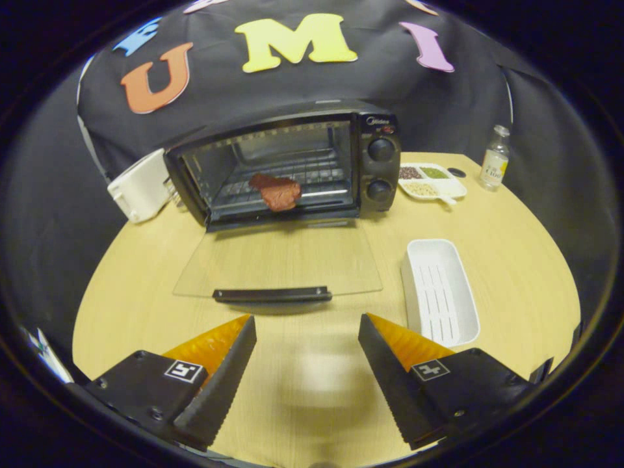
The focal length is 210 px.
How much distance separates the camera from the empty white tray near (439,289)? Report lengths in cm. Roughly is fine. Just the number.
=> 22
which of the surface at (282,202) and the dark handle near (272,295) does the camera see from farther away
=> surface at (282,202)
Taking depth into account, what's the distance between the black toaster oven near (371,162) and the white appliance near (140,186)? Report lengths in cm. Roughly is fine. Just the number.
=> 55
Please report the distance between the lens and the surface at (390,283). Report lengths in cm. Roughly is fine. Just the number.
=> 25
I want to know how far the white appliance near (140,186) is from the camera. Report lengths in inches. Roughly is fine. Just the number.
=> 16
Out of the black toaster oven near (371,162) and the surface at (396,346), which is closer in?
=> surface at (396,346)
